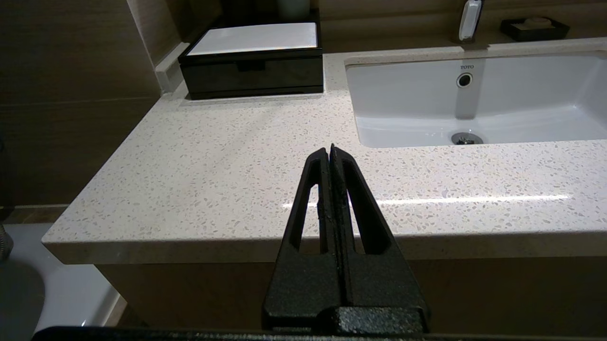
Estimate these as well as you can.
Query: Measure how much further back point (89,85) is relative to point (558,309). Measure in centimeters.
Result: 15.2 cm
Query: checking depth order, point (176,77) or point (371,118) nearer the camera?
Result: Point (176,77)
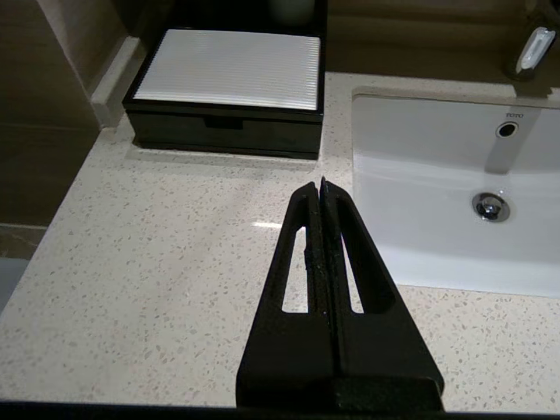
Query: Measure how much further back point (109,200) is relative to point (116,389). Measure in centimeters.
Result: 10.9 cm
Query: checking depth order, point (350,52) or point (346,150) nearer the camera?
Result: Point (346,150)
